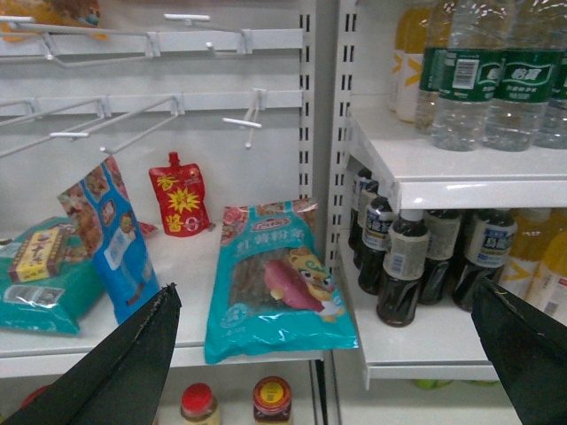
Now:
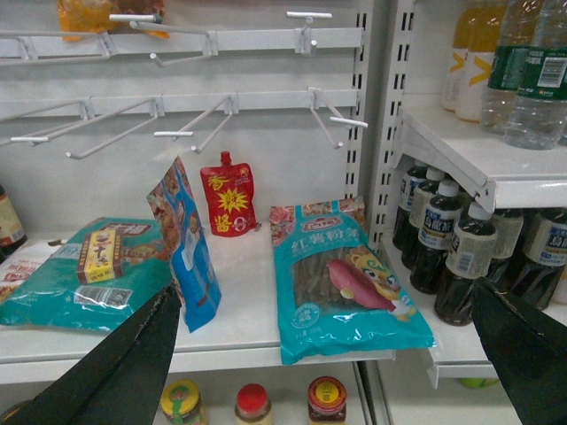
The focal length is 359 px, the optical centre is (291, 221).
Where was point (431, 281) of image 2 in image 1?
[375, 281]
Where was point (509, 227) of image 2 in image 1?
[446, 228]
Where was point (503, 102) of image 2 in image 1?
[432, 103]
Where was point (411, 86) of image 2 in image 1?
[358, 87]
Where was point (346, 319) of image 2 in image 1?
[272, 319]
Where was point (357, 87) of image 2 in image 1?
[305, 88]
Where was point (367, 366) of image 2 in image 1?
[325, 365]
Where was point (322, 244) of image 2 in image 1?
[265, 245]
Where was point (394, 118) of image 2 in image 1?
[344, 119]
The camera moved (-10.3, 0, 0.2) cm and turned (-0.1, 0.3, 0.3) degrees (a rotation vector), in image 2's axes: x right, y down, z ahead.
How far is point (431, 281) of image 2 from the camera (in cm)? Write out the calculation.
Same point in image 1: (375, 281)
Lens distortion: small
Corrected for the turn = (375, 281) rotated by (0.1, -0.3, -0.3) degrees = (373, 280)
Disparity in x = 373 - 431 = -58 px
Pixels from centre = 373 - 291 = 82 px
Depth = (focal length · move right - pixels from centre · move ahead) / disparity = (359 · (-10.3) - 82 · 0.2) / (-58) = (-3697.7 - 16.4) / (-58) = -3714.1 / (-58) = 64.0 cm
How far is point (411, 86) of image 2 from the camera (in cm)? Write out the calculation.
Same point in image 1: (358, 87)
Lens distortion: small
Corrected for the turn = (358, 87) rotated by (0.1, -0.3, -0.3) degrees = (355, 86)
Disparity in x = 355 - 411 = -56 px
Pixels from centre = 355 - 291 = 64 px
Depth = (focal length · move right - pixels from centre · move ahead) / disparity = (359 · (-10.3) - 64 · 0.2) / (-56) = (-3697.7 - 12.8) / (-56) = -3710.5 / (-56) = 66.3 cm
